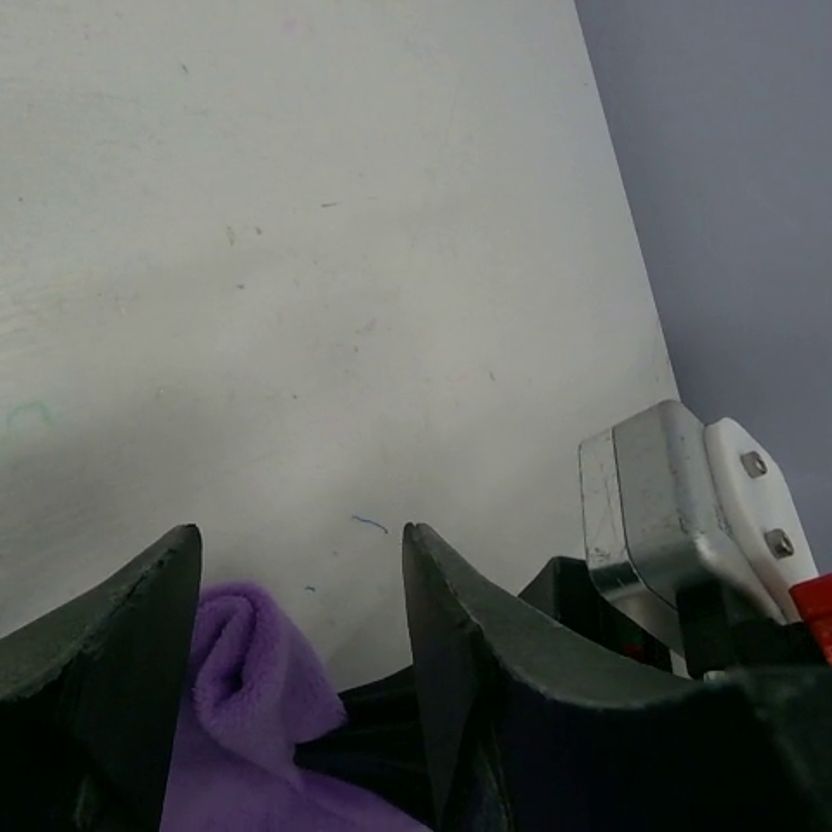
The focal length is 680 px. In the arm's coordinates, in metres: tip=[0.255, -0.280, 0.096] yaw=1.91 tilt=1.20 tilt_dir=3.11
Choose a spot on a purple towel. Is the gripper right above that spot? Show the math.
Purple towel: at (257, 697)
Going straight down, the gripper lands at: (114, 542)
Offset right in the picture ≈ 0.025 m
Offset up in the picture ≈ -0.043 m
Picture right, in the arm's axes = (cos(yaw), sin(yaw)) = (cos(1.91), sin(1.91)) = (-0.333, 0.943)
Picture up, in the arm's axes = (-sin(yaw), cos(yaw)) = (-0.943, -0.333)
Move = offset right * picture right + offset up * picture up = 0.025 * (-0.333, 0.943) + (-0.043) * (-0.943, -0.333) = (0.032, 0.038) m
Target = tip + move = (0.255, -0.280) + (0.032, 0.038) = (0.287, -0.242) m
Distance to move = sqrt(0.032^2 + 0.038^2) = 0.050 m
Lined up (within 0.02 m)? 0.050 >= 0.02, so no
